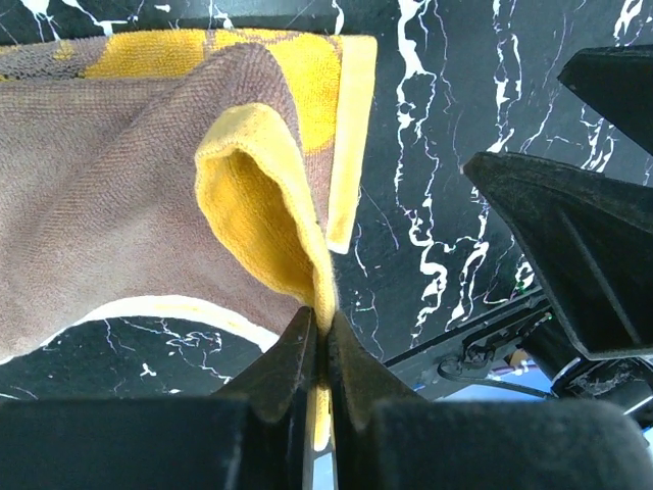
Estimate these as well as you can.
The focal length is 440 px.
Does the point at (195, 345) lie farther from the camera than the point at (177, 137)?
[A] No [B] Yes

B

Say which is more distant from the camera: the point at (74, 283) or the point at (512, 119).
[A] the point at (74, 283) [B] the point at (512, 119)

B

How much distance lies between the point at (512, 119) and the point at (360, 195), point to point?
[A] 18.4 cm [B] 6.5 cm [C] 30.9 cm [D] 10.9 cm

D

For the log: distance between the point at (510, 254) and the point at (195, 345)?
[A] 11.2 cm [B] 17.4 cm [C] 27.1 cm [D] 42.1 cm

C

